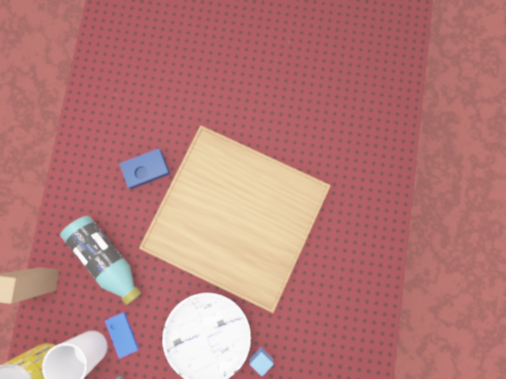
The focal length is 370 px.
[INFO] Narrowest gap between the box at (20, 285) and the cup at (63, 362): 86mm
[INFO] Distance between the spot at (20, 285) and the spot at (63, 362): 154mm
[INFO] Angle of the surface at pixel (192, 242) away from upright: 90°
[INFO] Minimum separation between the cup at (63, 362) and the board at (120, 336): 14mm
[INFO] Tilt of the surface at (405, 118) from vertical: 90°
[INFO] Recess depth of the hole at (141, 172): 10mm
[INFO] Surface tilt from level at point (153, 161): 0°
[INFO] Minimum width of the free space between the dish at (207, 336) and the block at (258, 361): 11mm
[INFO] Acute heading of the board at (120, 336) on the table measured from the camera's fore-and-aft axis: 24°
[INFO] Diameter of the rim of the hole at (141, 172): 24mm
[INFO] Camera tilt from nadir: 7°
